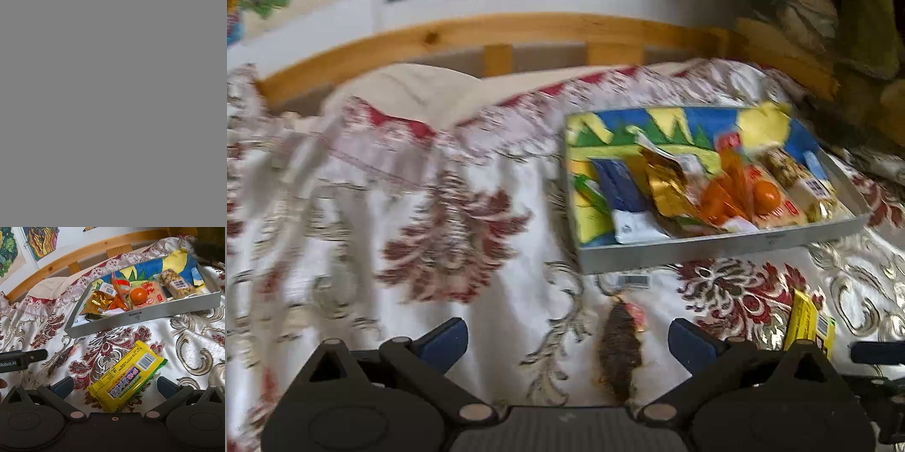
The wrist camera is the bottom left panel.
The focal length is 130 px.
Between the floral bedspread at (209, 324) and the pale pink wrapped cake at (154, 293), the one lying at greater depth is the pale pink wrapped cake.
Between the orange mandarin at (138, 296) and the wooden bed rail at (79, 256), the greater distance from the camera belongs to the wooden bed rail.
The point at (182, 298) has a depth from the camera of 0.201 meters.
